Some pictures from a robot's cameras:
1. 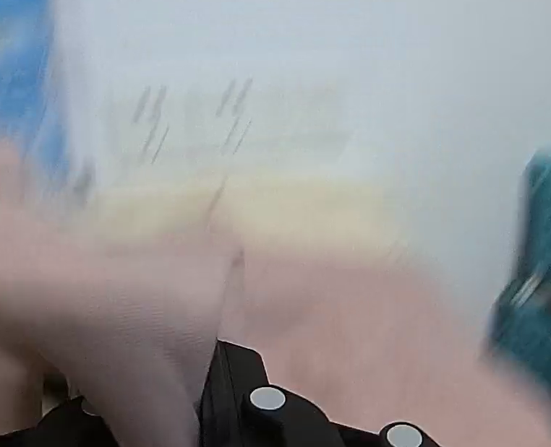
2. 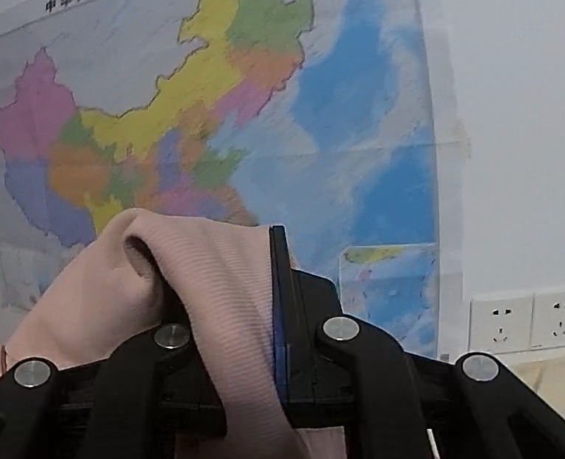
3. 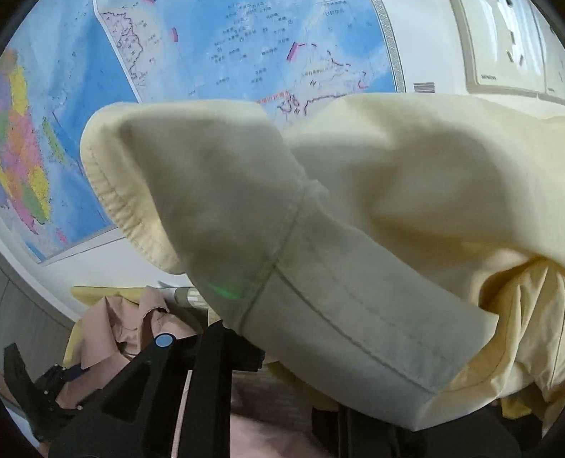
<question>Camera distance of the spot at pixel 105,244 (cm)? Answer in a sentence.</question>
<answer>The camera is 21.2 cm from the spot at pixel 105,244.</answer>
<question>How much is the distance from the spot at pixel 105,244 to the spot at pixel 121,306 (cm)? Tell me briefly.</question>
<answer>12.2 cm</answer>
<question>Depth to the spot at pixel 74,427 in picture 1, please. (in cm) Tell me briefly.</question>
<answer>Roughly 6.9 cm.</answer>
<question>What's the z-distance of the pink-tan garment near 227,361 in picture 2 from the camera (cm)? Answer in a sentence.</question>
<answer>It's roughly 8.2 cm from the lens.</answer>
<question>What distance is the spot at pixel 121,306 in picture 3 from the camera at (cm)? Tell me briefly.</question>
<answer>26.7 cm, roughly.</answer>
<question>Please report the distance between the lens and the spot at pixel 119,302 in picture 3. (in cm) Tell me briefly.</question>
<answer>26.9 cm.</answer>
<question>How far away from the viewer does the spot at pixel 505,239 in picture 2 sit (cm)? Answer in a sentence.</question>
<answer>It's roughly 53.4 cm from the lens.</answer>
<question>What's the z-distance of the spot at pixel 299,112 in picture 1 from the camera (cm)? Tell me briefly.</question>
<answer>47.6 cm.</answer>
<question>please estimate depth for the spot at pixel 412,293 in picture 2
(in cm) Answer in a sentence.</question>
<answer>I'd say 59.1 cm.</answer>
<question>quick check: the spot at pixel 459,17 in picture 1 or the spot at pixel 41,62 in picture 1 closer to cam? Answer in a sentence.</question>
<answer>It looks like the spot at pixel 41,62 in picture 1 is nearer.</answer>
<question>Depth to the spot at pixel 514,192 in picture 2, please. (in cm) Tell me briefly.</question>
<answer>Somewhere near 51.7 cm.</answer>
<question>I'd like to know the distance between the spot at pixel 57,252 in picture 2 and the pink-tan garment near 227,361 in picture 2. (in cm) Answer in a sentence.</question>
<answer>The distance is about 87.8 cm.</answer>
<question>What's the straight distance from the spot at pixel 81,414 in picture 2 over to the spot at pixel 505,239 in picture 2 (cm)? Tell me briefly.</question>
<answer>Roughly 56.1 cm in a straight line.</answer>
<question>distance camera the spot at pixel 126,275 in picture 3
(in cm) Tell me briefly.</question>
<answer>25.4 cm or so.</answer>
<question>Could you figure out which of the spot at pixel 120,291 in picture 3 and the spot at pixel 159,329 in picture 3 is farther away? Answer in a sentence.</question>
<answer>It would be the spot at pixel 120,291 in picture 3.</answer>
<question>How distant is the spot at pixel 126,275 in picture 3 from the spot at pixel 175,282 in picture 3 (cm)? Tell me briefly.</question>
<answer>roughly 9.5 cm</answer>
